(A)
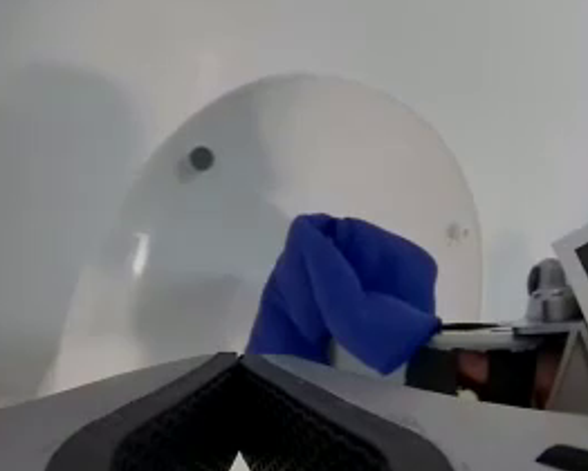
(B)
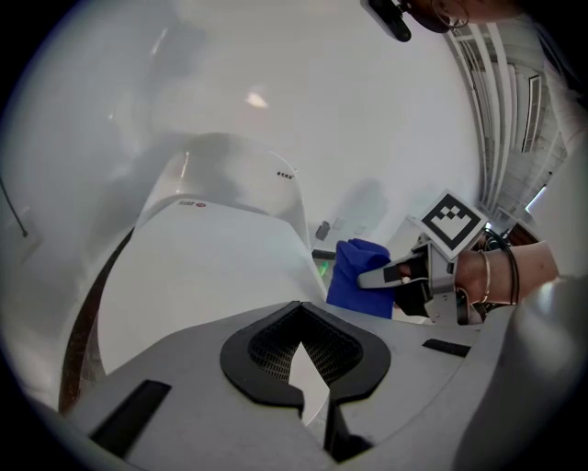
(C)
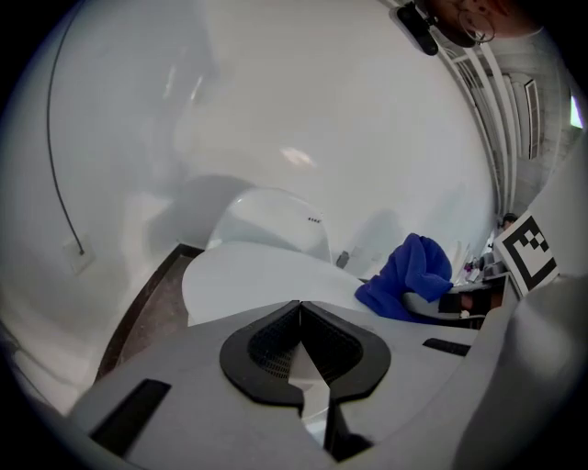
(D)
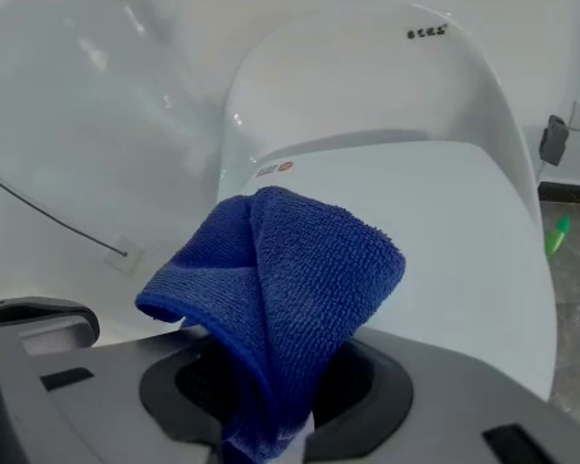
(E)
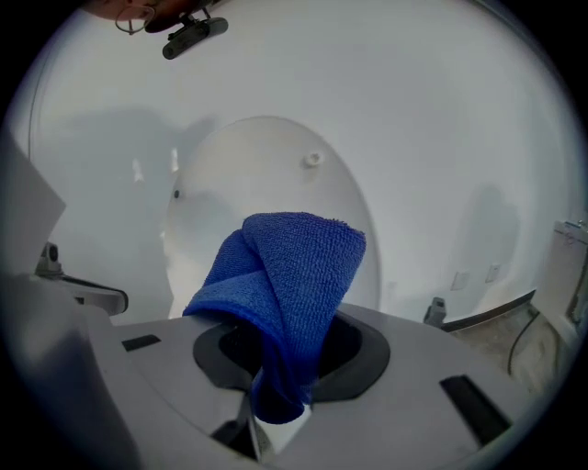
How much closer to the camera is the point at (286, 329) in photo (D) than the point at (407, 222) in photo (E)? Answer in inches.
11.4 in
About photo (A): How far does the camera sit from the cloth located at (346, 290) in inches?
6.7 in
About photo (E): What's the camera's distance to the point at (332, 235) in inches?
3.1 in
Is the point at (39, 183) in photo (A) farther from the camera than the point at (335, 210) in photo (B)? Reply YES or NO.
NO
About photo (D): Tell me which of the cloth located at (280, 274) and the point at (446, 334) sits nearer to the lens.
the cloth located at (280, 274)
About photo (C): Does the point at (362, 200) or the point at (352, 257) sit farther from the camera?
the point at (352, 257)
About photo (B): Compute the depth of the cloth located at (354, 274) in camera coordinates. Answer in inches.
8.2 in
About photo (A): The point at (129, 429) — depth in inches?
2.5 in
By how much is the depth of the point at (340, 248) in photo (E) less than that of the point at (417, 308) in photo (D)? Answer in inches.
1.8 in
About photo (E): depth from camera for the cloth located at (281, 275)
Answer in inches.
3.0 in
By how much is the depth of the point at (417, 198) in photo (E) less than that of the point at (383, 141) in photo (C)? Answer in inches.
14.5 in
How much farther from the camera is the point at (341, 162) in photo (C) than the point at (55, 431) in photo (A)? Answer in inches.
26.7 in
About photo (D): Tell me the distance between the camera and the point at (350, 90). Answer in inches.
8.6 in
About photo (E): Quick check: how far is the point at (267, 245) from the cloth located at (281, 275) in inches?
0.9 in
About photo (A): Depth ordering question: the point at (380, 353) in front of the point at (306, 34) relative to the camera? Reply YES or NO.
YES
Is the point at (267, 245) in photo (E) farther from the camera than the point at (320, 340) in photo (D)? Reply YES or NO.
YES
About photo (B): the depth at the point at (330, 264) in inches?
47.7 in
